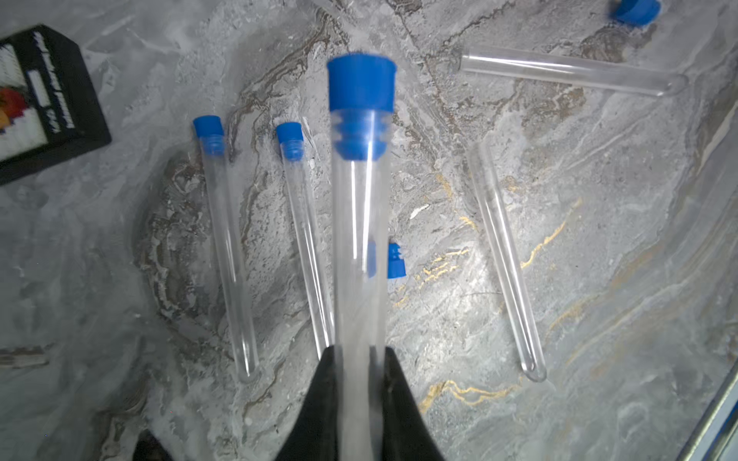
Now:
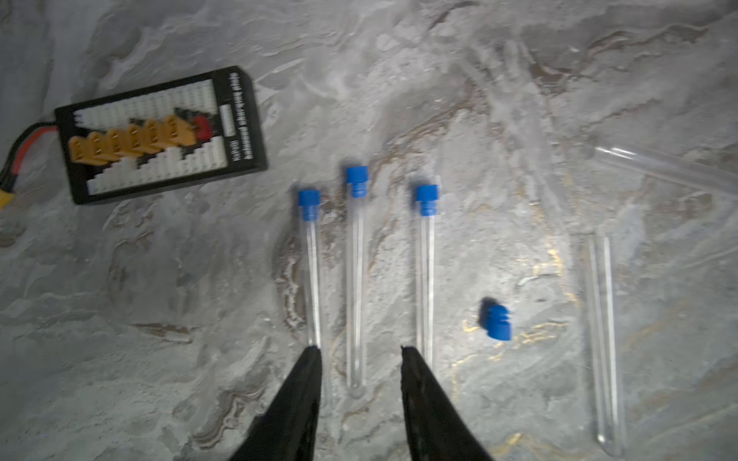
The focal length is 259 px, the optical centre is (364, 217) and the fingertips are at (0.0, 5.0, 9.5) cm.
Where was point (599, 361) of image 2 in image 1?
[507, 283]
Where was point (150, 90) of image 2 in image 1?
out of view
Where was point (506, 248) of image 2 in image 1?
[390, 182]
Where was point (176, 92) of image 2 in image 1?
out of view
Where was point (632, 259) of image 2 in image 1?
[519, 168]
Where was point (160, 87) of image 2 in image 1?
out of view
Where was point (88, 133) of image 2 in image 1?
out of view
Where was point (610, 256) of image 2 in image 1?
[496, 170]
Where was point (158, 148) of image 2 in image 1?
out of view
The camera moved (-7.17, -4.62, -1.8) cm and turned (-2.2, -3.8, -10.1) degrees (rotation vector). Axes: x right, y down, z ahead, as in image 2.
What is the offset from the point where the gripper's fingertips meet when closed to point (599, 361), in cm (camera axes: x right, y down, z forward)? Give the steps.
Match in image 1: (507, 283)
Lens distortion: small
Without the rotation = (507, 283) rotated by (2.2, 3.8, 10.1) degrees = (515, 301)
Disparity in x = 515 − 599 = -84 px
Pixels from centre = 515 − 364 = 151 px
Depth = (focal length × move right − pixels from centre × move ahead) ÷ disparity = (259 × (-7.17) − 151 × (-1.8)) ÷ (-84) = (-1857.03 − (-271.8)) ÷ (-84) = -1585.23 ÷ (-84) = 18.9 cm
Right of the camera ≈ 17.3 cm
Down from the camera ≈ 9.9 cm
From the fingertips = (right, down, depth) − fingertips = (17.3, 9.9, 18.9) − (0.0, 5.0, 9.5) = (17.3, 4.9, 9.4) cm
If I closed now, would that point be between the fingertips? no
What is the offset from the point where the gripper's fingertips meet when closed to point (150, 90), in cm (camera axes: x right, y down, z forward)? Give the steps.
Match in image 1: out of view, so can't triangulate
Depth by eye ≈ 18.2 cm
Right of the camera ≈ -15.1 cm
Down from the camera ≈ -8.4 cm
From the fingertips = (right, down, depth) − fingertips = (-15.1, -8.4, 18.2) − (0.0, 5.0, 9.5) = (-15.1, -13.4, 8.7) cm
If I closed now, would that point be between the fingertips? no
